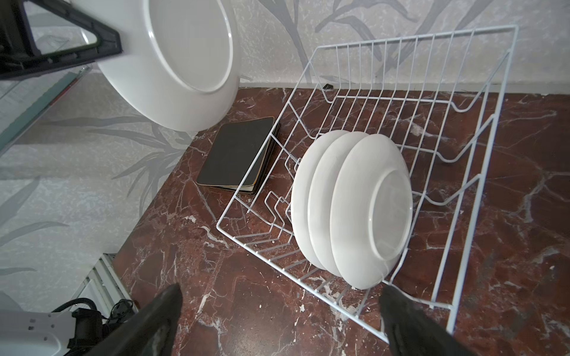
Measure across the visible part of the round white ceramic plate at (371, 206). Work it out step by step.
True size ≈ 18.8 cm
Opposite edges: (366, 288), (376, 134)
Apparent size = sqrt((376 - 366)^2 + (288 - 134)^2) = 154 px
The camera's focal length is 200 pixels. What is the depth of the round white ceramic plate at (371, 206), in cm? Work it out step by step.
Distance = focal length * true size / apparent size = 200 * 18.8 / 154 = 24.4 cm
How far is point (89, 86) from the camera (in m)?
0.544
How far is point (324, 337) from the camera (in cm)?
32.0
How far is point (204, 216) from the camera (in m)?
0.549
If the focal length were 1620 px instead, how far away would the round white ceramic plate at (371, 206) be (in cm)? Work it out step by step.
Distance = focal length * true size / apparent size = 1620 * 18.8 / 154 = 197.8 cm
